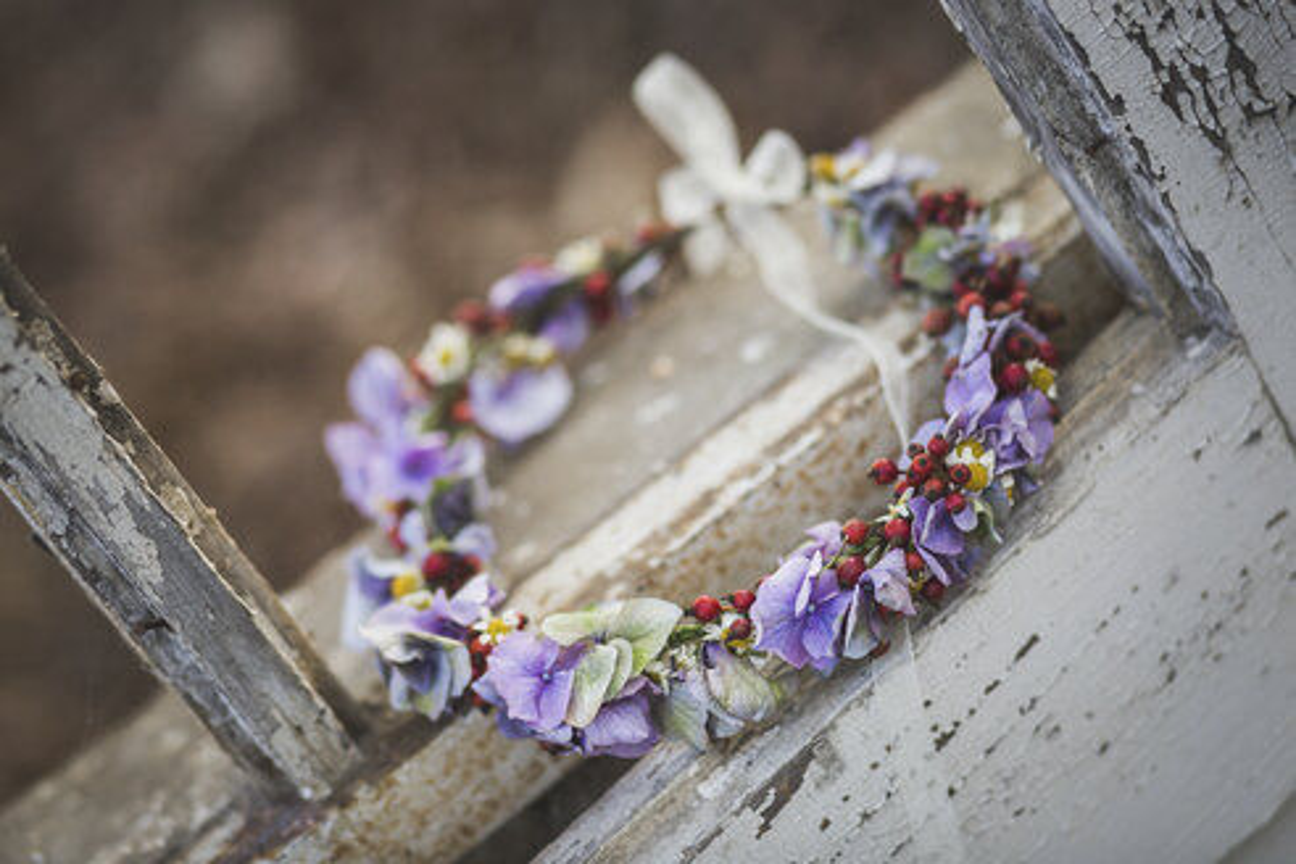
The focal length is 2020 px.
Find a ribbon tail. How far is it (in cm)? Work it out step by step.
Pixel: (802, 301)
Endpoints: (733, 206), (907, 441)
Size in pixels = sqrt((907 - 733)^2 + (441 - 206)^2) = 292 px
Real size ≈ 7.7 cm
Depth = focal length * real size / size in pixels = 2020 * 7.7 / 292 = 53.3 cm
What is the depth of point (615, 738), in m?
0.416
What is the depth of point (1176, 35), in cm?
41.4
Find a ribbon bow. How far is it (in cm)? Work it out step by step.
Pixel: (746, 206)
Endpoints: (644, 69), (907, 438)
Size in pixels = sqrt((907 - 644)^2 + (438 - 69)^2) = 453 px
Real size ≈ 12.0 cm
Depth = focal length * real size / size in pixels = 2020 * 12.0 / 453 = 53.5 cm
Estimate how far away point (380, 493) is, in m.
0.507
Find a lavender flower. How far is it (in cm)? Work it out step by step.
Pixel: (393, 441)
Endpoints: (356, 364), (420, 499)
Size in pixels = sqrt((420 - 356)^2 + (499 - 364)^2) = 149 px
Real size ≈ 3.9 cm
Depth = focal length * real size / size in pixels = 2020 * 3.9 / 149 = 52.9 cm
